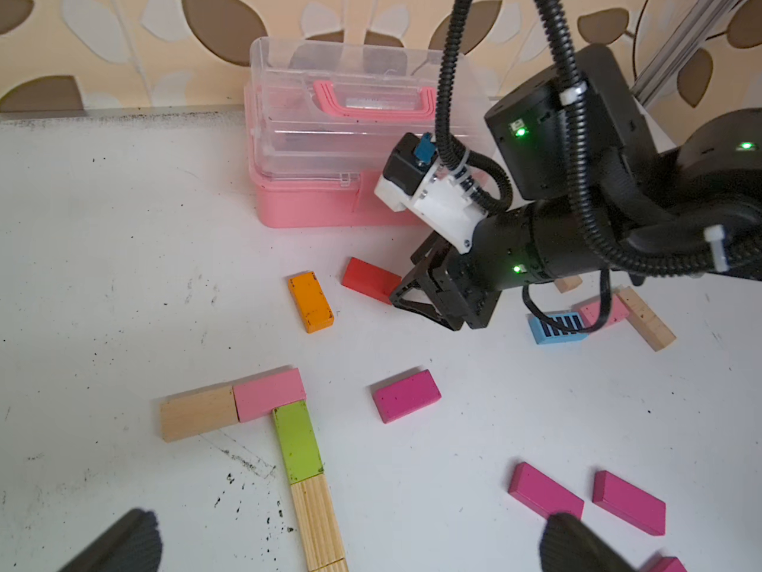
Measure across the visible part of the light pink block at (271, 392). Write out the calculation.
True size ≈ 6.0 cm
Endpoints: (235, 405), (302, 381)
Apparent size = √((302 - 235)² + (405 - 381)²) = 71 px
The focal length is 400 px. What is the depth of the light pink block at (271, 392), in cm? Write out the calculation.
Distance from the camera = focal length × true size / apparent size = 400 × 6.0 / 71 = 33.8 cm
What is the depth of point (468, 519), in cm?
33.9
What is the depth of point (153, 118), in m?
0.500
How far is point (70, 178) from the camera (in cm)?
43.7
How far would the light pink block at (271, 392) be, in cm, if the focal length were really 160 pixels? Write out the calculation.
Distance from the camera = focal length × true size / apparent size = 160 × 6.0 / 71 = 13.5 cm
